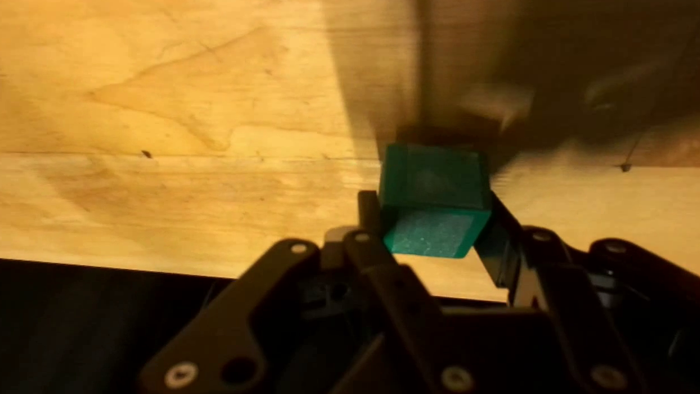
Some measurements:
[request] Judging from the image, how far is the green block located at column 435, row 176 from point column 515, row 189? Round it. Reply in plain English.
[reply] Best guess: 6 cm.
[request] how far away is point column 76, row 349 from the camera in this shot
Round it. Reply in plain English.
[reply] Looks like 39 cm.
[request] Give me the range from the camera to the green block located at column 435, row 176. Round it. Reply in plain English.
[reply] It's 15 cm away.
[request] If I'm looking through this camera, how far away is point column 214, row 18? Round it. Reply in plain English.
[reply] That's 15 cm.
